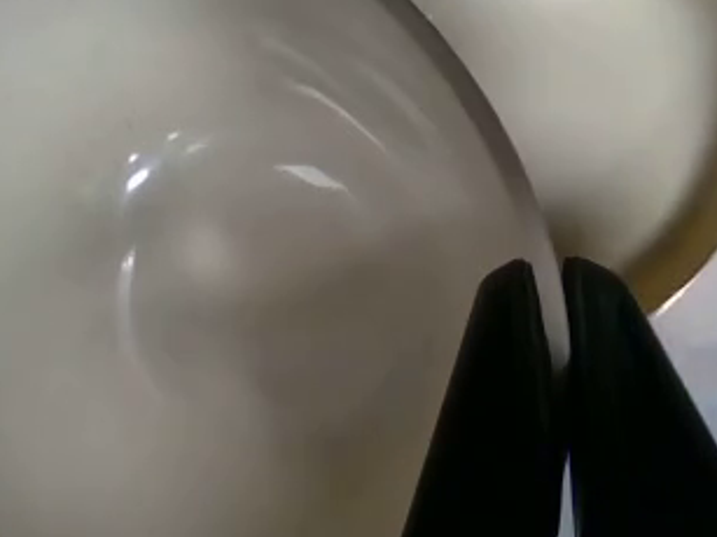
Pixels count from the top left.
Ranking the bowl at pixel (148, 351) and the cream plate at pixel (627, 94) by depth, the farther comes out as the cream plate.
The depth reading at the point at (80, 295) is 21cm.
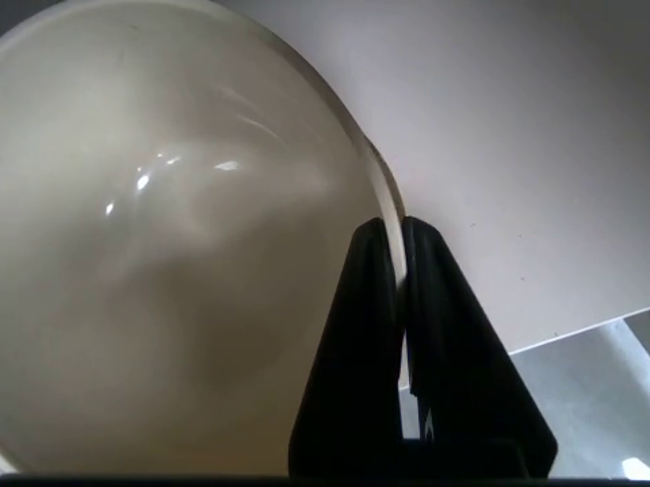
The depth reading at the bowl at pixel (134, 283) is 18cm.
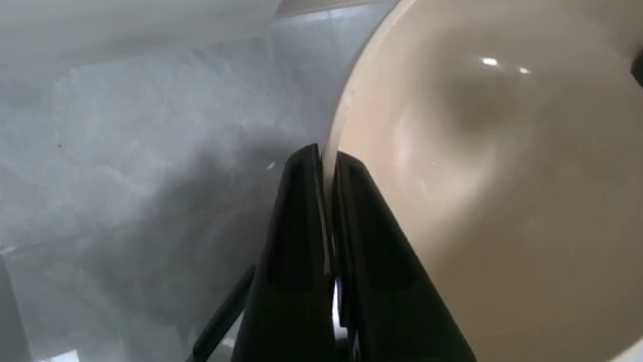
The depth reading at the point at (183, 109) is 60cm.
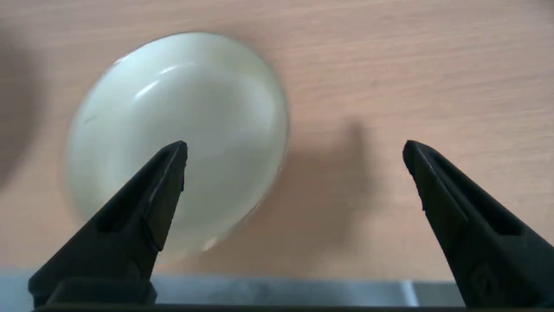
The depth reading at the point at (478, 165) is 18cm.
